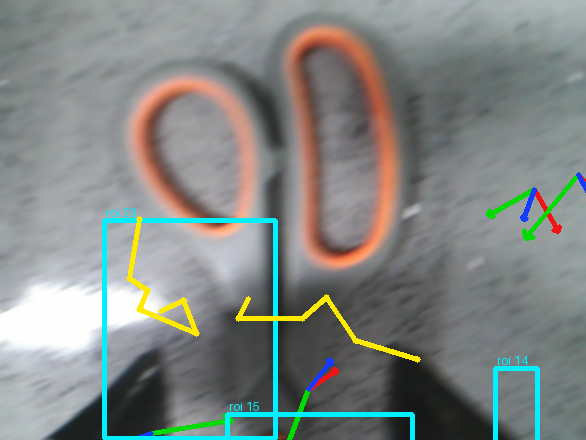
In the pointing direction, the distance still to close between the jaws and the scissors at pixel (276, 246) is 3.5 cm.
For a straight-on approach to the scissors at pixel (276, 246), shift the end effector 0.1 cm left and 2.1 cm up.
